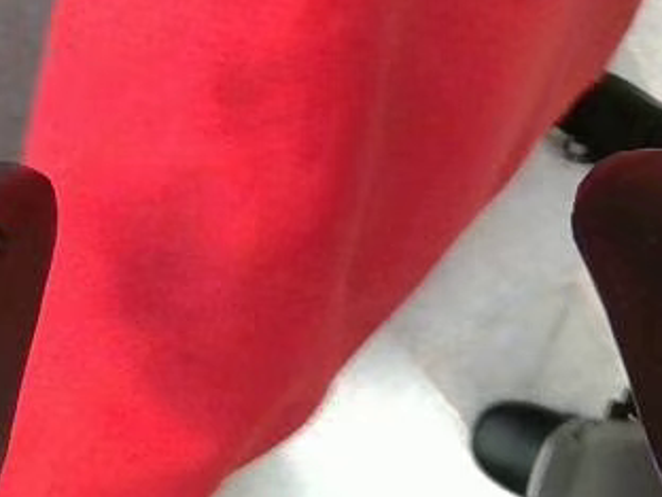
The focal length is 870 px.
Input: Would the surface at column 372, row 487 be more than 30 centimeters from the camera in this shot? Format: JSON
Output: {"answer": true}
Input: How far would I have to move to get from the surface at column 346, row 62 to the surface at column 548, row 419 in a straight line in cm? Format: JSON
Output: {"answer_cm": 59.6}
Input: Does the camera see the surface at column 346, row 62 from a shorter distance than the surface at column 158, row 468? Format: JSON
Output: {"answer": true}
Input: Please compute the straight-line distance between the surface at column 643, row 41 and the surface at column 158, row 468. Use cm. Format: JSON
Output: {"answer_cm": 64.1}
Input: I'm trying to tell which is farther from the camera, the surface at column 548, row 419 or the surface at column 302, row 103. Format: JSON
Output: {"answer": "surface at column 548, row 419"}
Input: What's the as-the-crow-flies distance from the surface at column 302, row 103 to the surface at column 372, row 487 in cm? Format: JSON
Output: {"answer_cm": 60.1}
